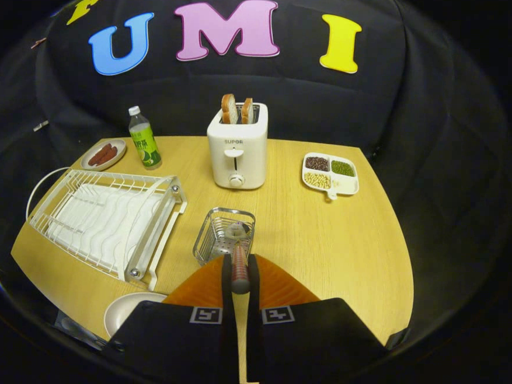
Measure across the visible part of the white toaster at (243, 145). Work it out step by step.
Real size ≈ 11.0 cm
Edge pixels: (210, 144), (267, 146)
Size in pixels = √((267 - 210)² + (146 - 144)²) = 57 px
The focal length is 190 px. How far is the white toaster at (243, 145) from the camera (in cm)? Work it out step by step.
Depth = focal length × real size / size in pixels = 190 × 11.0 / 57 = 36.7 cm
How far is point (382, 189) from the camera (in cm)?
40.1
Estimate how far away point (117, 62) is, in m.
0.459
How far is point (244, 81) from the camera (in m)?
0.557
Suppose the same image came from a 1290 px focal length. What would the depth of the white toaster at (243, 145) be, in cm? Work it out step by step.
Depth = focal length × real size / size in pixels = 1290 × 11.0 / 57 = 248.9 cm
